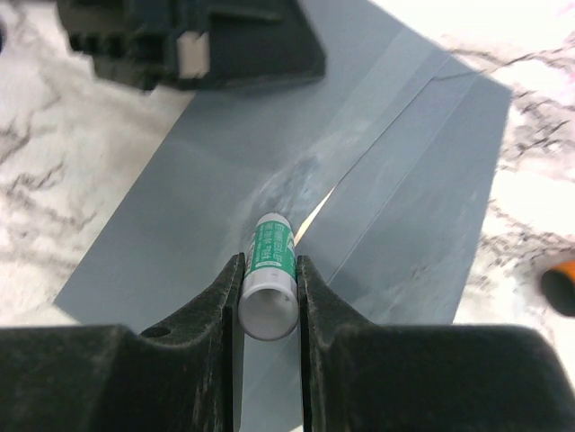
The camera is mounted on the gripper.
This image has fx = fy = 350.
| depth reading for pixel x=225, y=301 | 3.8 inches |
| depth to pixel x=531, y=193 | 6.7 inches |
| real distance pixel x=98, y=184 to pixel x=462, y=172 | 7.4 inches |
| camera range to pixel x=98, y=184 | 7.3 inches |
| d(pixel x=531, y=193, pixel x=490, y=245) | 1.3 inches |
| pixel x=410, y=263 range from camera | 6.9 inches |
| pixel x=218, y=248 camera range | 7.2 inches |
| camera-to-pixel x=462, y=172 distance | 6.8 inches |
